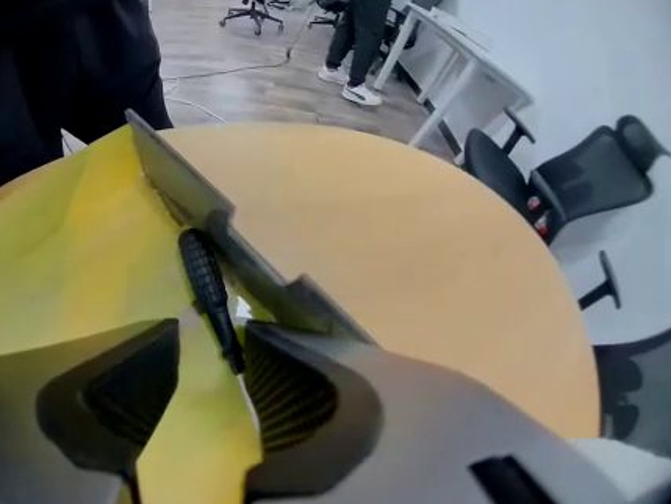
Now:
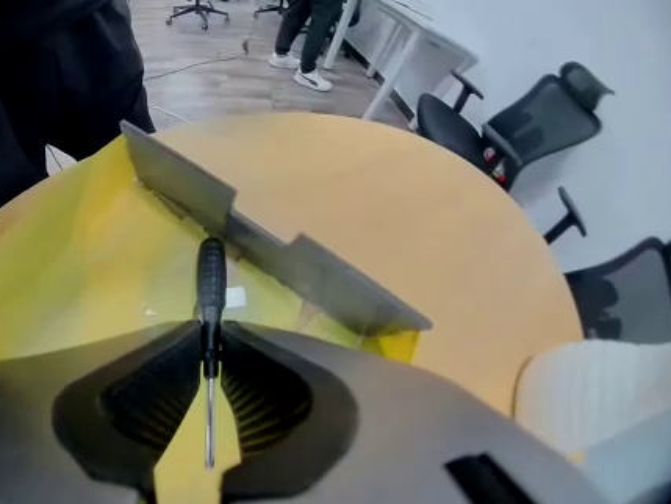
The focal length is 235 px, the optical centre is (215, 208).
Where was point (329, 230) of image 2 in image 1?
[341, 265]
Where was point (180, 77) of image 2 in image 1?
[227, 79]
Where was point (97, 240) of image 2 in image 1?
[92, 230]
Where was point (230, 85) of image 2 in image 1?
[276, 93]
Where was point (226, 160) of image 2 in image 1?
[241, 168]
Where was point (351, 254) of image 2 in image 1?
[360, 296]
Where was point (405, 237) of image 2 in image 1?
[428, 286]
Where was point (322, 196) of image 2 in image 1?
[342, 224]
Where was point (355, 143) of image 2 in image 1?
[390, 170]
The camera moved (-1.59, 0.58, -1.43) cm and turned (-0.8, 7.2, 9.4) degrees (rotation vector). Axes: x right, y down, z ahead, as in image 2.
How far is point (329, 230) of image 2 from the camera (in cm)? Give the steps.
In image 1: (341, 265)
Lens distortion: too large to triangulate
Depth ≈ 16.1 cm
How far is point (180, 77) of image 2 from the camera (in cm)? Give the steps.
In image 1: (227, 79)
Lens distortion: too large to triangulate
Depth ≈ 151.7 cm
